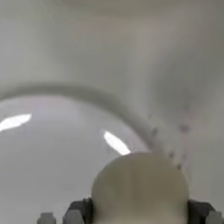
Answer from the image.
Query: What's the spatial distance between pixel <74, 95> and pixel <100, 117>? (in meters)
Result: A straight line from pixel <74, 95> to pixel <100, 117> would be 0.041 m long.
Query: From the camera's point of view, which is nearer: pixel <213, 15> or pixel <74, 95>?
Result: In the comparison between pixel <213, 15> and pixel <74, 95>, the closer to the camera is pixel <74, 95>.
Query: What depth does the camera see pixel <100, 117> at? (in meters)
Result: The camera is separated from pixel <100, 117> by 0.384 m.
